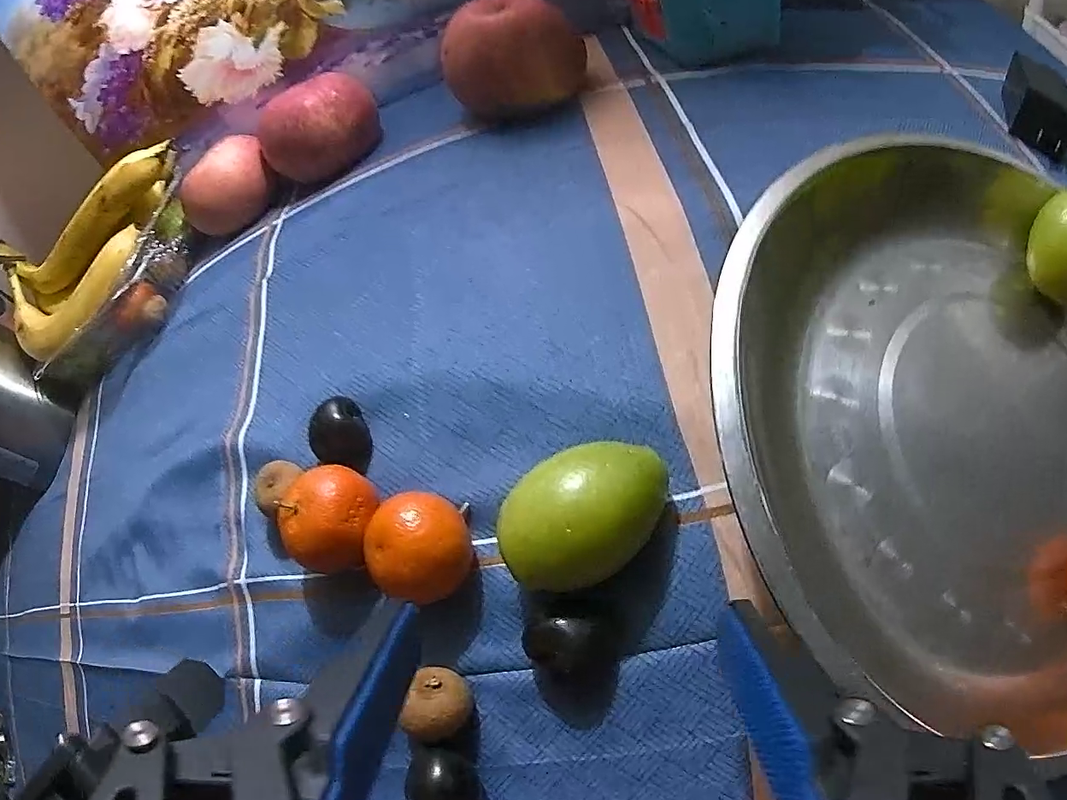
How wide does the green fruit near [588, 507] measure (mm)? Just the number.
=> 38
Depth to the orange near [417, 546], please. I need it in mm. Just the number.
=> 154
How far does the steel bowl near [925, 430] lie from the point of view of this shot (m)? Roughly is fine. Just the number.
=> 0.15
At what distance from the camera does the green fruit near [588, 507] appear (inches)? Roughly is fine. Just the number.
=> 6
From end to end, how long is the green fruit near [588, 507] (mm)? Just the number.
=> 54
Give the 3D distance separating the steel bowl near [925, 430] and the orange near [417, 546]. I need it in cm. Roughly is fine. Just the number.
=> 18
